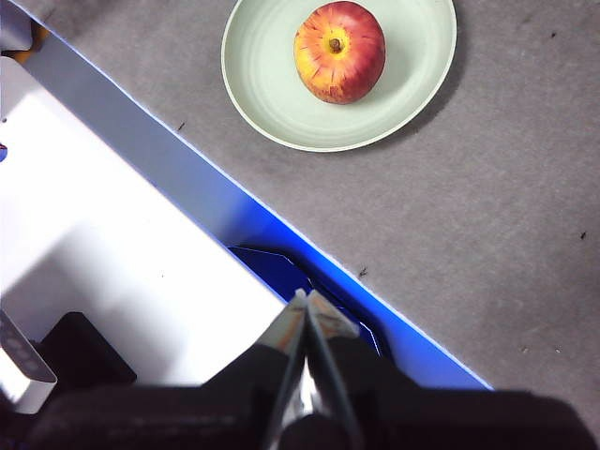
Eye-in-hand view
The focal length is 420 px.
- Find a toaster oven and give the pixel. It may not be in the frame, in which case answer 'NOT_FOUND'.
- NOT_FOUND
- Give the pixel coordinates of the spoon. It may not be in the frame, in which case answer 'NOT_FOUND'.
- NOT_FOUND
- Depth to the point at x=32, y=81, please. In mm, please. Roughly is fine. Don't use digits.
- Four hundred fifty-two millimetres.
- Give the pixel coordinates of a plate. It may not be in the frame, in which case answer 'NOT_FOUND'.
- x=272, y=88
- If I'm looking through this camera, how far away is the apple in mm? Roughly is fine. Don't use digits. It may not be in the frame, in which case answer 'NOT_FOUND'.
- Three hundred eighteen millimetres.
